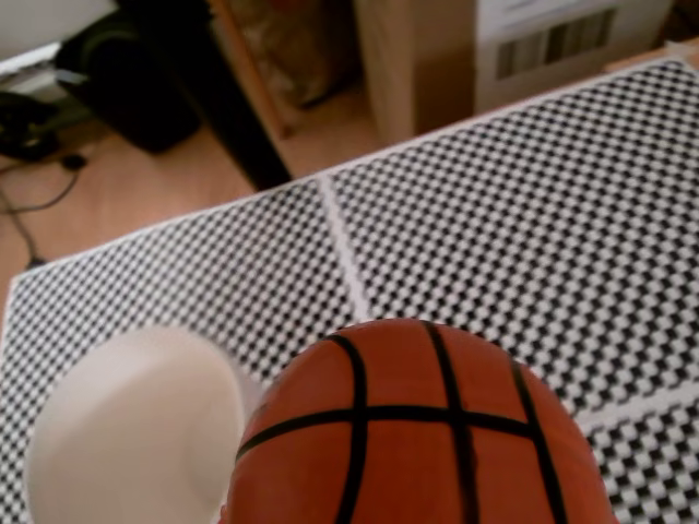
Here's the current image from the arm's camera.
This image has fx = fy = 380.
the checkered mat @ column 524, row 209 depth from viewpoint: 0.245 meters
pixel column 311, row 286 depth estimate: 0.251 meters
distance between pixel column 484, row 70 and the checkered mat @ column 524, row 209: 0.266 meters
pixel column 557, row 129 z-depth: 0.261 meters
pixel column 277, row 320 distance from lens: 0.246 meters
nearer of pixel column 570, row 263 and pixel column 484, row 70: Pixel column 570, row 263
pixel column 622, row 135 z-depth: 0.252 meters
